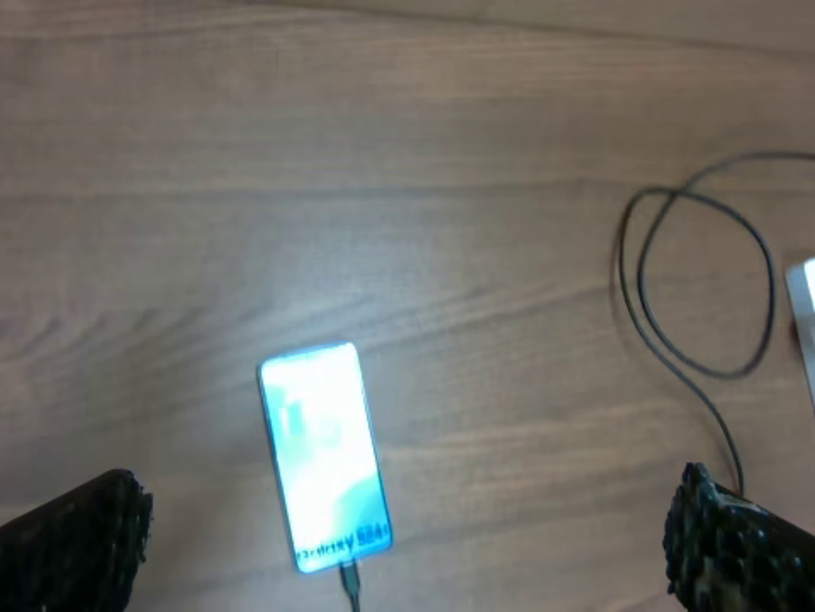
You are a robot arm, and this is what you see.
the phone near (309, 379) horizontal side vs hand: left
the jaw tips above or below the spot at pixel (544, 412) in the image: below
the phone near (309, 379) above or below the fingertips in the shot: above
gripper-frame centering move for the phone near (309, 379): left: 3.2 in and down: 6.4 in
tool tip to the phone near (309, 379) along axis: 11.1 in
